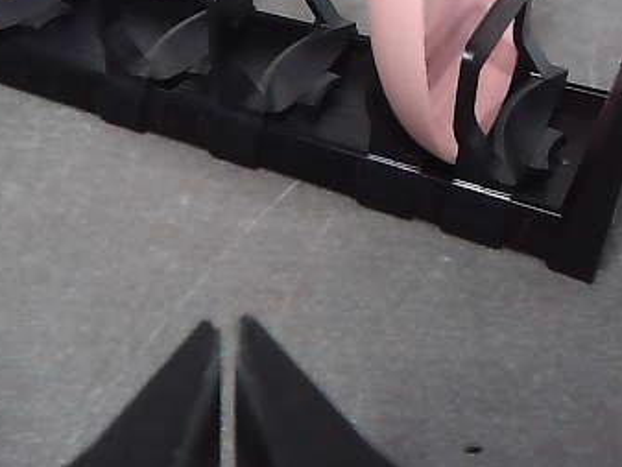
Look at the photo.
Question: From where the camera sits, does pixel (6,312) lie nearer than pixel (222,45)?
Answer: yes

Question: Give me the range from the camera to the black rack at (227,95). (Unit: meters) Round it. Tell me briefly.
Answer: It's about 0.36 metres away.

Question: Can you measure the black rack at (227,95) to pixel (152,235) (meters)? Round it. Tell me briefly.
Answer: Estimated: 0.08 metres.

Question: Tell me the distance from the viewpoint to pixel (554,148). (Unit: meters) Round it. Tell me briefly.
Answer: That's 0.38 metres.

